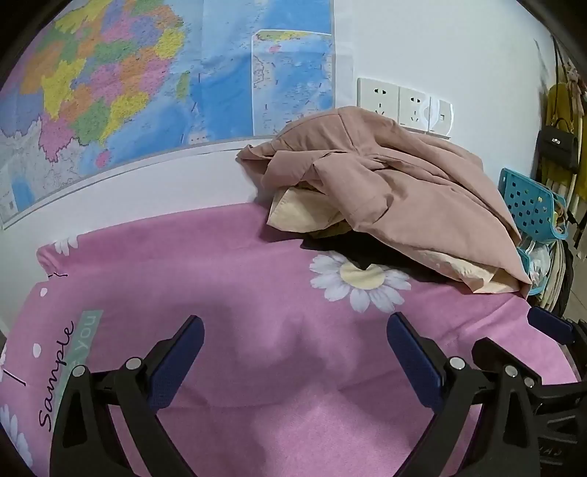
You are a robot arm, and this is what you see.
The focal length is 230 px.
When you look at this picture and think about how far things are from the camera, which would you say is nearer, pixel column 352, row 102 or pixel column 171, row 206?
Pretty sure it's pixel column 352, row 102.
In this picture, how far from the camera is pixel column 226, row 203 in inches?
It's 16.0 inches away.
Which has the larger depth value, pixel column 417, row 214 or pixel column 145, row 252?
It's pixel column 145, row 252.
